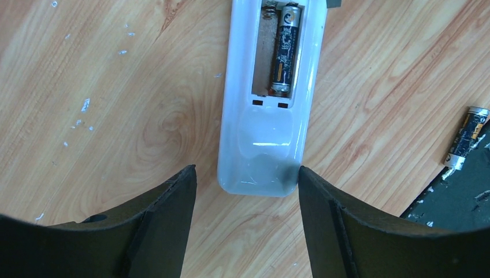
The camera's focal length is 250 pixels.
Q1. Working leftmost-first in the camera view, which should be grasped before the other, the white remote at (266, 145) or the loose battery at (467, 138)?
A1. The white remote.

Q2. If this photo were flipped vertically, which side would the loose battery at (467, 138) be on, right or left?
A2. Right.

